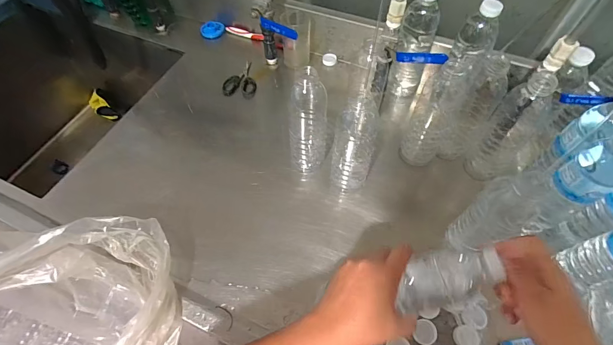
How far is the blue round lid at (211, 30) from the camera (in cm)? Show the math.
Endpoints: (199, 30), (225, 30)
Real size: about 6.2 cm
Apparent size = 225 - 199 = 26 px
Focal length: about 330 px
Depth = focal length * real size / apparent size = 330 * 6.2 / 26 = 78.7 cm
